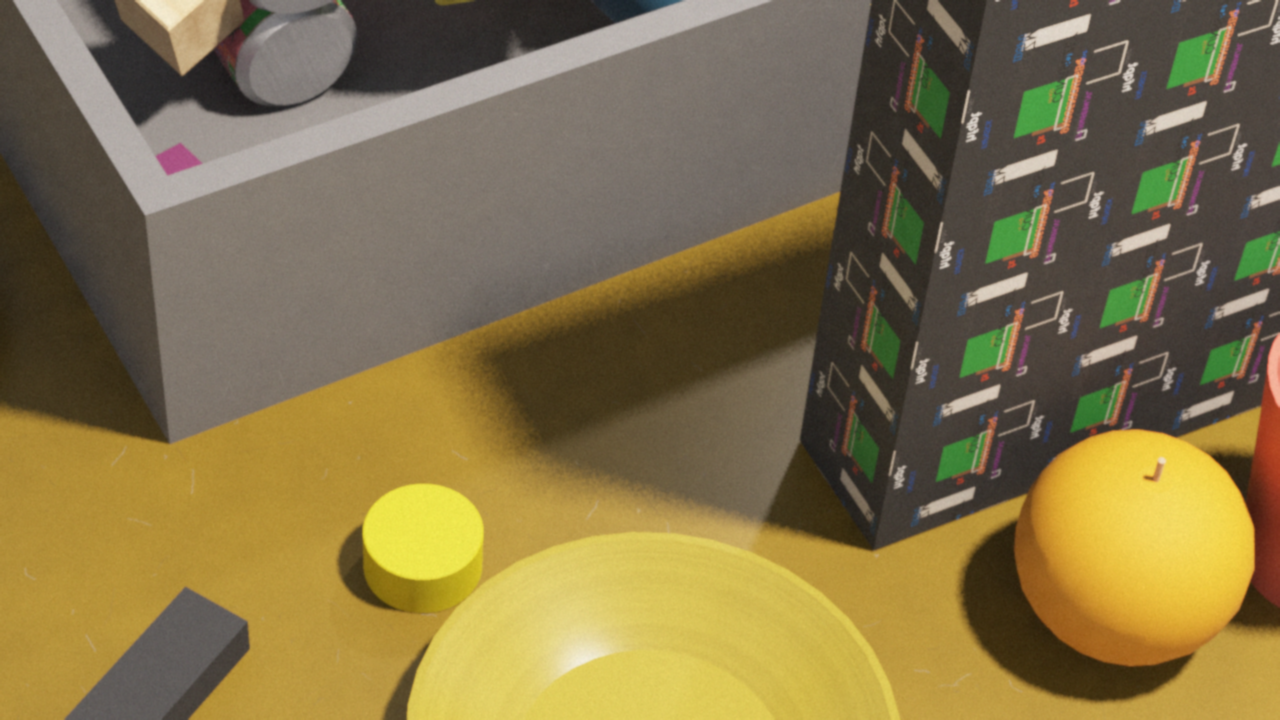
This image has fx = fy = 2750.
Question: Range to the cylinder at pixel (422, 548) in m? Number only.
Answer: 0.954

Question: need distance the spot at (488, 125) to the cylinder at pixel (422, 548)
Measure in m. Number only.
Answer: 0.151

Question: What's the depth of the spot at (467, 4) in this frame in m? Number only.
Answer: 1.166

Question: I'm checking: the spot at (431, 492) further than 2m from the camera? Write 1 for yes and 0 for no.
Answer: 0

